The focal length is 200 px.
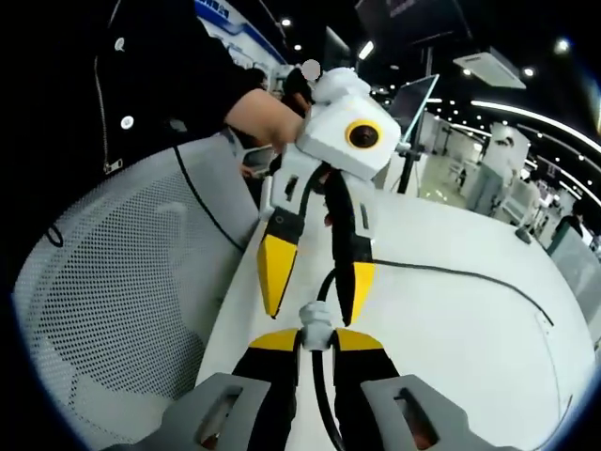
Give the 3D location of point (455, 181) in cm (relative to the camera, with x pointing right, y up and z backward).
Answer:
(298.7, 103.7, -308.7)

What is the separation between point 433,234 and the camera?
0.378 metres

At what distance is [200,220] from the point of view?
0.733 ft

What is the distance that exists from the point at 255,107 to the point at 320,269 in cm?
24.5

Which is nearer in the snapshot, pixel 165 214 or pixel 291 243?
pixel 291 243

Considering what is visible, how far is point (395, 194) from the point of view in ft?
1.775

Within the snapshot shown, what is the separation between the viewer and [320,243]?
12.36 inches

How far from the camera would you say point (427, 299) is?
0.232 m

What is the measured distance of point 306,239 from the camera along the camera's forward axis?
1.055ft

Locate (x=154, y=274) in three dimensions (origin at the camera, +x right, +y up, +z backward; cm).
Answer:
(-14.8, -4.0, -14.8)

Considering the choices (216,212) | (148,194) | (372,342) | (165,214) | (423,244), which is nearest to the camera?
(372,342)

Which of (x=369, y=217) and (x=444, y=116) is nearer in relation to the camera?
(x=369, y=217)

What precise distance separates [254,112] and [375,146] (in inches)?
7.38

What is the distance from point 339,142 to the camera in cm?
14.0

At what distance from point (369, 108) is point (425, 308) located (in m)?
0.243

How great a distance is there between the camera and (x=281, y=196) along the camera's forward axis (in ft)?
0.463

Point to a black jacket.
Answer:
[161,76]

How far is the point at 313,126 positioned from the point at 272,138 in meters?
0.136
